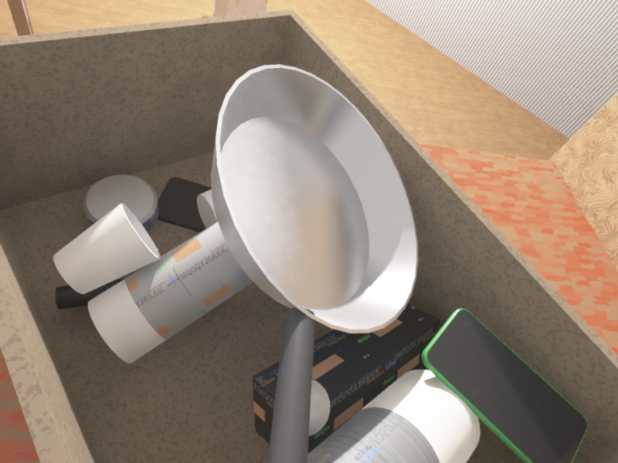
Q1. farther from camera: the can @ (125, 194) than the cup @ (106, 251)?
1: No 2: Yes
A1. 2

Q2. The phone @ (504, 391) and the surface at (497, 444): which is further from the camera?
1: the phone @ (504, 391) 2: the surface at (497, 444)
A2. 2

Q3. Relative to the camera, is the surface at (573, 423) nearer than the surface at (208, 329)?
1: Yes 2: No
A3. 1

Q4. Of the two, the surface at (496, 141) and the pan @ (310, 222), which one is farther back?
1: the pan @ (310, 222) 2: the surface at (496, 141)
A4. 2

